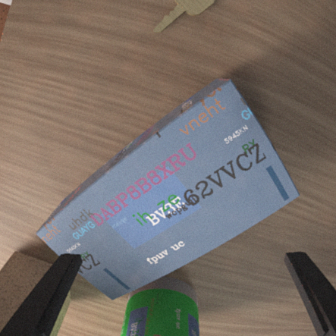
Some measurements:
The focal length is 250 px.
Q: How deep is the key relative to the fingertips, in the gripper's pointing direction?
A: Approx. 8.1 cm
Q: What is the lateral distance, with direction, from the gripper tips to the box at <172, 193>?
A: Left by 0.5 cm
Q: Please tell me the depth of the box at <172, 193> as seen from the camera.
A: Approx. 12.6 cm
